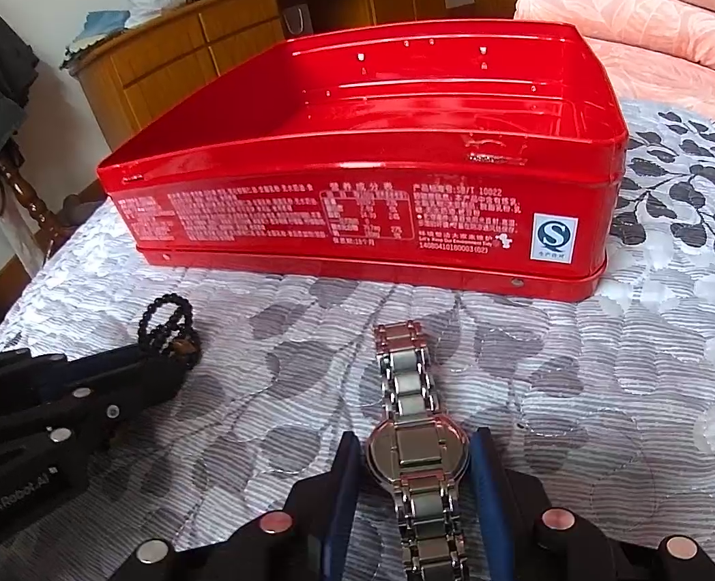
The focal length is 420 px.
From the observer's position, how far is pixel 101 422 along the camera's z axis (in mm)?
118

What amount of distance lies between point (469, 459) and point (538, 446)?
2.3 centimetres

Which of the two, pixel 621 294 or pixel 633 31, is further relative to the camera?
pixel 633 31

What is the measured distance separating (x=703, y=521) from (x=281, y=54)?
410mm

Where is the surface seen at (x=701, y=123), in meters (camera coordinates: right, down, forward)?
(0.273, -0.151, 0.239)

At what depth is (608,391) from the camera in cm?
11.7

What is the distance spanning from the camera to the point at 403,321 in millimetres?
159

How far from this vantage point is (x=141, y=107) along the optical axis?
1290mm

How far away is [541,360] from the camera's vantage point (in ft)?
0.433

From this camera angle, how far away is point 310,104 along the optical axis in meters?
0.362

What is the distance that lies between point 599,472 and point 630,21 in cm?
85.8

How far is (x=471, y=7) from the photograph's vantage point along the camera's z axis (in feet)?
10.662

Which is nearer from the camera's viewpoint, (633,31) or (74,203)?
(633,31)

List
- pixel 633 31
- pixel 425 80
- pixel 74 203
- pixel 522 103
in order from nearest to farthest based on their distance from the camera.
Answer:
pixel 522 103, pixel 425 80, pixel 633 31, pixel 74 203

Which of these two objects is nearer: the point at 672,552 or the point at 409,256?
the point at 672,552

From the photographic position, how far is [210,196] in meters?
0.172

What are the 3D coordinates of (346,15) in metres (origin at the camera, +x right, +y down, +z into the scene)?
(-0.117, -1.540, 1.985)

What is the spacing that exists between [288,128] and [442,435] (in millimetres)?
299

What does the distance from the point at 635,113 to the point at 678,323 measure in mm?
223

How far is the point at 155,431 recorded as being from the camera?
148mm

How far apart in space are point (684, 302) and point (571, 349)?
6.0cm

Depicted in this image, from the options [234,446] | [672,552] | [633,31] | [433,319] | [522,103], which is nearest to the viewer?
[672,552]

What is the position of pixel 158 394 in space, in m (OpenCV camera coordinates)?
(-0.081, 0.039, 0.151)
